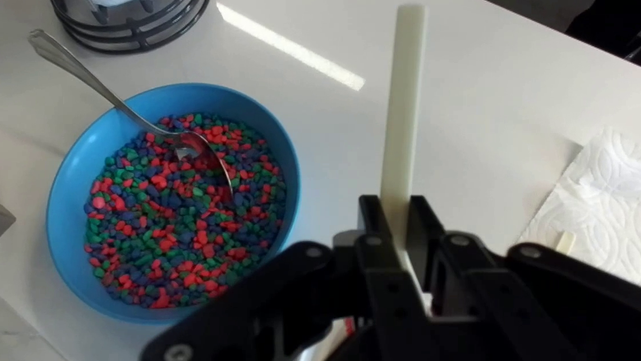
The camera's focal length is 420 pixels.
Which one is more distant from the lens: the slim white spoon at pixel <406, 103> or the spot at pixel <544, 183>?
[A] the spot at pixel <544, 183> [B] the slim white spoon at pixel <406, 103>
A
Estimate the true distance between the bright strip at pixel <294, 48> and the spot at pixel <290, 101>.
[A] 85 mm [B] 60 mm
B
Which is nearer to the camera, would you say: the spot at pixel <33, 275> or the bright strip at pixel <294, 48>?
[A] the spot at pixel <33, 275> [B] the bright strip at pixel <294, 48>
A
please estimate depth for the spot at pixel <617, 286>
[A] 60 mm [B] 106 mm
B
